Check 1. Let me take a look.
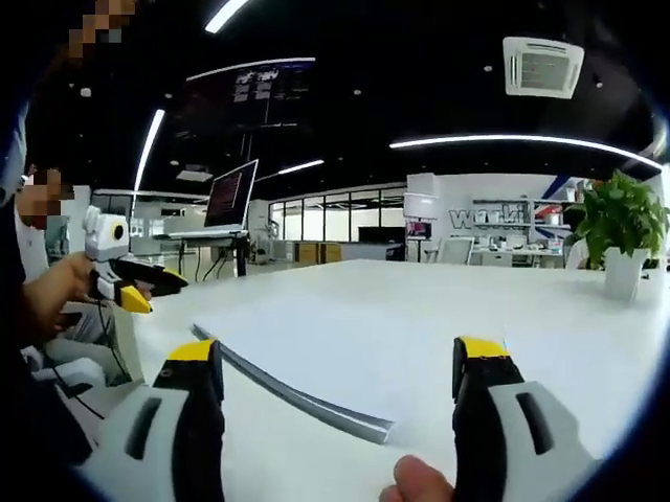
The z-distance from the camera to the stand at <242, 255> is 2.6 ft.
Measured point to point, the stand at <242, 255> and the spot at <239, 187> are 0.8 ft apart.
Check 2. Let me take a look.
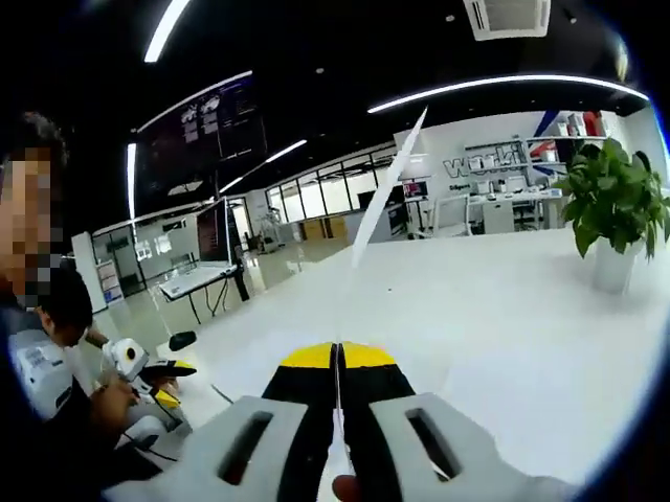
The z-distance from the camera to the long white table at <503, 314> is 1.1 ft.
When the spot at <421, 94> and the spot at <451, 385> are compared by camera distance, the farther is the spot at <421, 94>.
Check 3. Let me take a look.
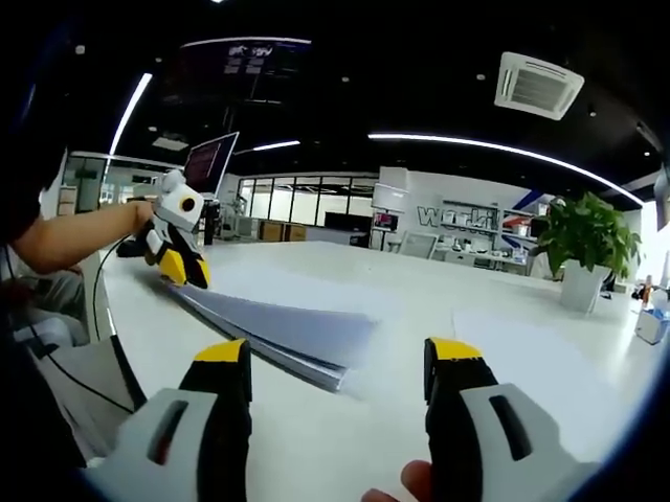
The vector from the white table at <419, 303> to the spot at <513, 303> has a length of 0.9 ft.
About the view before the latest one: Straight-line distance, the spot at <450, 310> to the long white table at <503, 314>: 0.4 ft.
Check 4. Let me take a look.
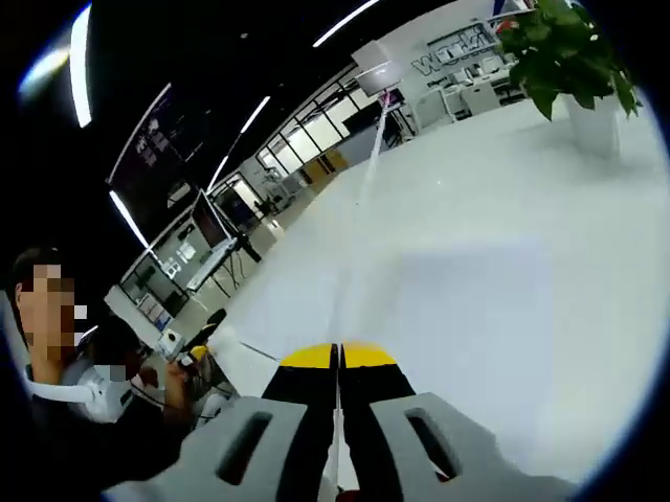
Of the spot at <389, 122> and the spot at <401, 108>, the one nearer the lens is the spot at <401, 108>.
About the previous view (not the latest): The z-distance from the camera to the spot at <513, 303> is 1.2 ft.
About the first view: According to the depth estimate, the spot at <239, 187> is 2.3 ft from the camera.
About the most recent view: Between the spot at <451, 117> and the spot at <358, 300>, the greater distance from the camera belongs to the spot at <451, 117>.
